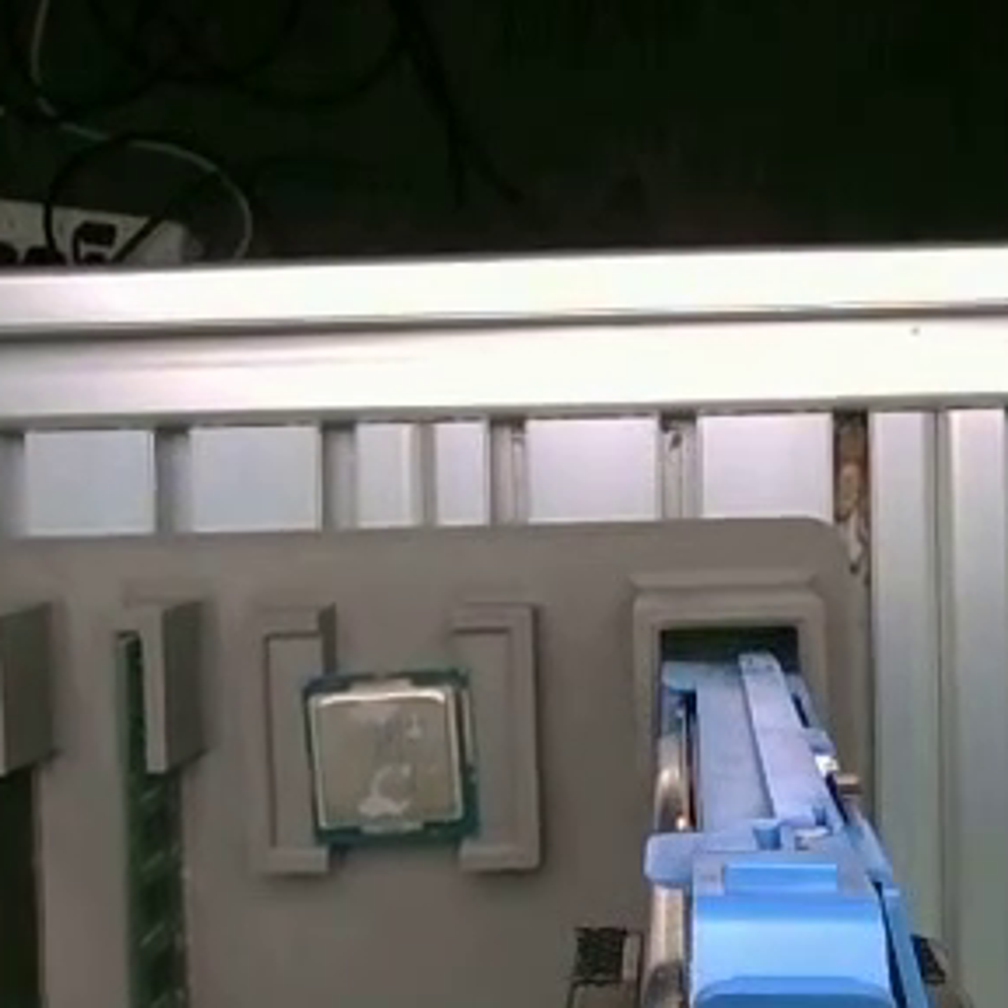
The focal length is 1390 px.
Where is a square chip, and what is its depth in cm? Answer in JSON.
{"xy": [393, 761], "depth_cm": 30.5}
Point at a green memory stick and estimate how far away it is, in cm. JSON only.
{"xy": [152, 894], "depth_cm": 30.6}
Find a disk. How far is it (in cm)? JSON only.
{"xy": [775, 894], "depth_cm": 12.9}
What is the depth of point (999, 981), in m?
0.325
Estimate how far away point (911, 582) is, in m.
0.323
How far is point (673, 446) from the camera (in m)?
0.325
